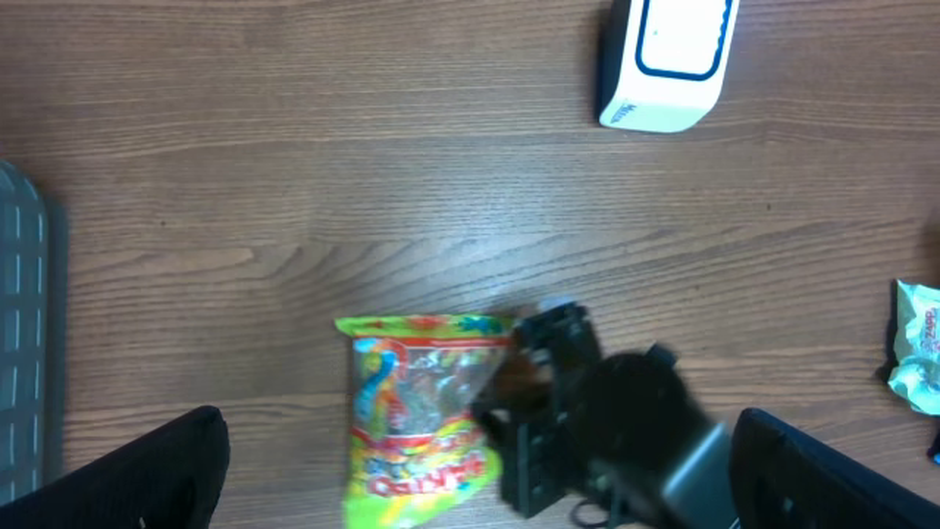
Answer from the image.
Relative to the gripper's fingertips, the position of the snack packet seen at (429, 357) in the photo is higher.
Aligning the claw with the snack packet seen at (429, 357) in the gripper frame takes 34 mm to the left and 161 mm down.
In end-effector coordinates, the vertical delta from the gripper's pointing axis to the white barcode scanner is 71 mm up.
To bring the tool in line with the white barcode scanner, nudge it right.
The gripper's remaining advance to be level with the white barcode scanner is 347 mm.
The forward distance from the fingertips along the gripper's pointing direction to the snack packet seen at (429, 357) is 239 mm.
